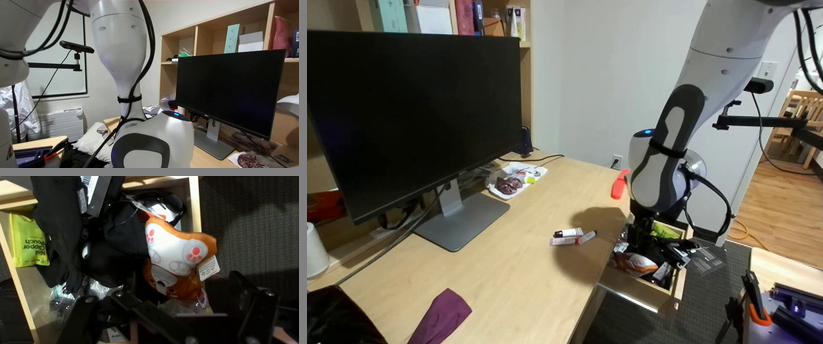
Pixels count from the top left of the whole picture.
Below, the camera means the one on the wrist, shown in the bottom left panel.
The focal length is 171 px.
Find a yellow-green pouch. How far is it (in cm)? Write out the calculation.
Pixel: (27, 241)
Opposite edges: (26, 216), (32, 265)
Apparent span = √((32 − 26)² + (265 − 216)²) = 49 px
Actual span ≈ 9.2 cm
Distance = focal length × actual span / apparent span = 171 × 9.2 / 49 = 32.1 cm
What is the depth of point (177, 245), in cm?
21.9
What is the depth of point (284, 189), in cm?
79.9
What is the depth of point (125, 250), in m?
0.240
